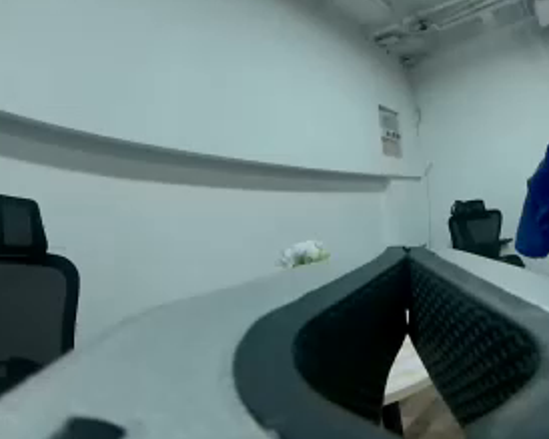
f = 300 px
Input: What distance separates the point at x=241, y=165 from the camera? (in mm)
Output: Roughly 2003 mm.
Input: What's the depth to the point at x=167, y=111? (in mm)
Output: Close to 1555 mm.
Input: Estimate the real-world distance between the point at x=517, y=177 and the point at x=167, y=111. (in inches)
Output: Best guess: 123.6 in.
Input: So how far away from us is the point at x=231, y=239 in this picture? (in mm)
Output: I'd say 1956 mm.
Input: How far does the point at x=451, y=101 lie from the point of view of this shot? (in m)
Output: Its depth is about 2.858 m.
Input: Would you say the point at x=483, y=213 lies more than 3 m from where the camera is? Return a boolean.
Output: false
